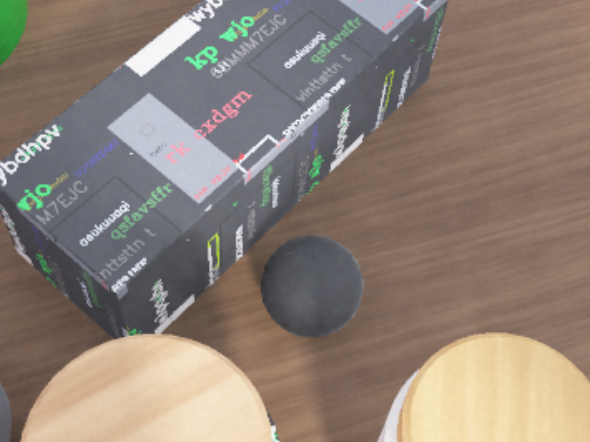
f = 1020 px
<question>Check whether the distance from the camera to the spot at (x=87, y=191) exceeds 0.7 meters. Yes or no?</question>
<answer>No.</answer>
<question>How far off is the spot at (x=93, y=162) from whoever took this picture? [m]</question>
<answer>0.396 meters.</answer>
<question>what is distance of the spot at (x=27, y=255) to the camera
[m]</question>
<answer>0.438 meters.</answer>
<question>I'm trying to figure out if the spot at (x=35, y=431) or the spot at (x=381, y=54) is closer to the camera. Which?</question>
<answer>The spot at (x=35, y=431).</answer>
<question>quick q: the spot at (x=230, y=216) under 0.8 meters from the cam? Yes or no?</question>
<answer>Yes.</answer>
